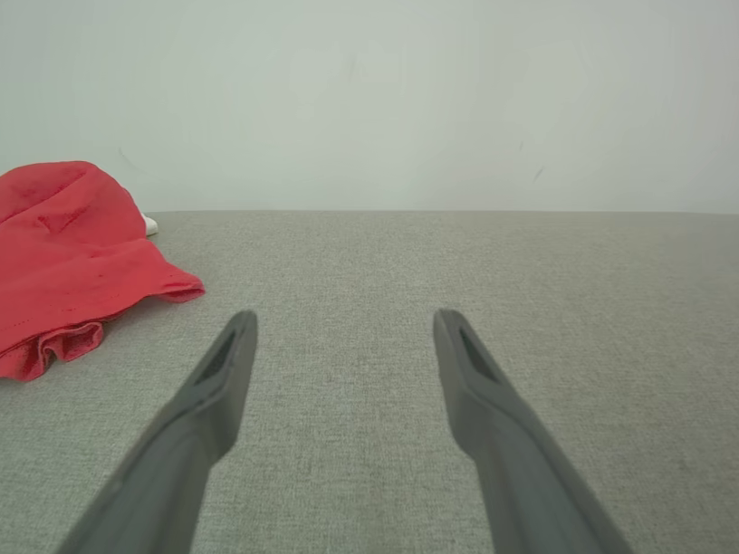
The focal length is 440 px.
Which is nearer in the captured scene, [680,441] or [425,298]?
[680,441]

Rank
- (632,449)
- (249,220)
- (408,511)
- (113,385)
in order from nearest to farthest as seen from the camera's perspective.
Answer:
(408,511)
(632,449)
(113,385)
(249,220)

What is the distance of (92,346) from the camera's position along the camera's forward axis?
0.257m

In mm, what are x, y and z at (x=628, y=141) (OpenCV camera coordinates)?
(355, -186, 628)

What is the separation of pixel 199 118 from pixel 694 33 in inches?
25.19

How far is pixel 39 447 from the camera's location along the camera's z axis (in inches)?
7.79

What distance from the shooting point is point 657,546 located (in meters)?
0.173

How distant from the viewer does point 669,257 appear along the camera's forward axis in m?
0.378

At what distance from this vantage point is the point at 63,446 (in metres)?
0.199

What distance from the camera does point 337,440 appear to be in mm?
208

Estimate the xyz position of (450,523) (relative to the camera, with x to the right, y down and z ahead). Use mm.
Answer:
(35, 105, 178)

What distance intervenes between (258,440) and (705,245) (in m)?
0.422

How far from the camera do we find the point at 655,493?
19.2 cm

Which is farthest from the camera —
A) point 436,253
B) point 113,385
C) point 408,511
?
point 436,253

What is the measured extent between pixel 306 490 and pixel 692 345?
0.816ft

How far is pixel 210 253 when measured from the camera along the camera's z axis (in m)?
0.371

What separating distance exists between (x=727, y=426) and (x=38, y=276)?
15.93 inches

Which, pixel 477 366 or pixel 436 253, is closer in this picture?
pixel 477 366

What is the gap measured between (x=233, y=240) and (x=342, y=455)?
25.0 centimetres

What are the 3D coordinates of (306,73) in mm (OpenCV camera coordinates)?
(-80, -258, 568)

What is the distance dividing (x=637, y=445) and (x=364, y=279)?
0.195m

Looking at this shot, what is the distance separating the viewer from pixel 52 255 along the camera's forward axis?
11.30 inches

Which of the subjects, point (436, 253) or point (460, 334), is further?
point (436, 253)
